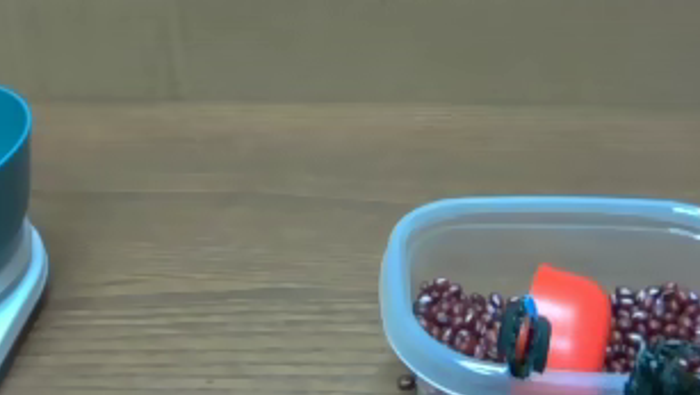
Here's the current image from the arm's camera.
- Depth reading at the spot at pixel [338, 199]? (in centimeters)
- 49.5 centimetres
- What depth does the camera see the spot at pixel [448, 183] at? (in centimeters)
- 51.4 centimetres
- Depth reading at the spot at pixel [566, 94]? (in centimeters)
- 61.6 centimetres
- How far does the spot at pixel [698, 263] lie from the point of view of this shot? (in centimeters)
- 35.0 centimetres
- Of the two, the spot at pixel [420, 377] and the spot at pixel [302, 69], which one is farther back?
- The spot at pixel [302, 69]
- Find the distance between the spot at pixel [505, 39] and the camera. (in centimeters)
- 59.4 centimetres
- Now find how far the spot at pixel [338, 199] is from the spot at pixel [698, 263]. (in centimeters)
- 21.8 centimetres
